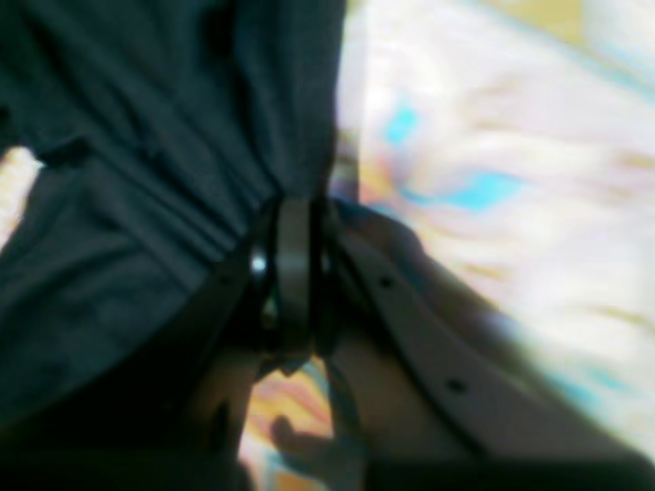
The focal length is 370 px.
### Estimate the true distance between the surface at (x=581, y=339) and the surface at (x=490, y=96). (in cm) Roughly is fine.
approx. 6 cm

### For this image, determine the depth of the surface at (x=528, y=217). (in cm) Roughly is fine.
approx. 9 cm

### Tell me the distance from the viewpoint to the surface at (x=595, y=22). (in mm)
approx. 84 mm

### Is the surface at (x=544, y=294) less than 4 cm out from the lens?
no

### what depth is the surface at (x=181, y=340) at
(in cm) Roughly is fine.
approx. 6 cm

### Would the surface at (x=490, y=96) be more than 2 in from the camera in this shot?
yes

